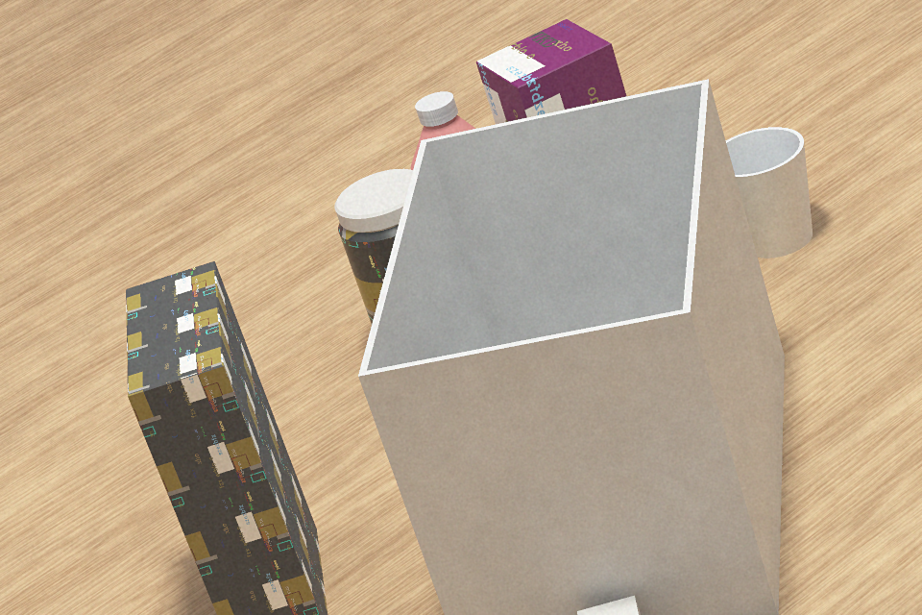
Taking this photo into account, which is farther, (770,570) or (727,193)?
(727,193)

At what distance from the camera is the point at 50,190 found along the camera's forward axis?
2566 millimetres

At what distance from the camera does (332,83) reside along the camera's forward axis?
259.2cm

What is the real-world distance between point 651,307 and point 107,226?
692 mm

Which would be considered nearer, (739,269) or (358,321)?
(739,269)

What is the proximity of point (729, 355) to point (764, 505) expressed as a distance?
99 mm

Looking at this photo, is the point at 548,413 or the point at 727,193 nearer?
the point at 548,413

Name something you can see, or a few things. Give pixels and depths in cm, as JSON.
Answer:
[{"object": "cup", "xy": [773, 188], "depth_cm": 203.5}]

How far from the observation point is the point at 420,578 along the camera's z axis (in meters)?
1.84

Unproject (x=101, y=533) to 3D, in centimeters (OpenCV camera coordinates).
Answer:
(-25.9, 16.3, 201.0)

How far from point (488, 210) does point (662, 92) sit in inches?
5.91

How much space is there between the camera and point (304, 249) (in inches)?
90.97

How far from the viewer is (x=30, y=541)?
2.03 metres

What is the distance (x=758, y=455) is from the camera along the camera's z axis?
1.74 meters

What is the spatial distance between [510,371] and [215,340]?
0.688 feet

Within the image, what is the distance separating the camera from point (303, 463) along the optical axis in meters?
2.01

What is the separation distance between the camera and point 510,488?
1.67 m

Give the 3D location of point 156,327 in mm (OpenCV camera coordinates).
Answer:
(-193, 12, 1770)
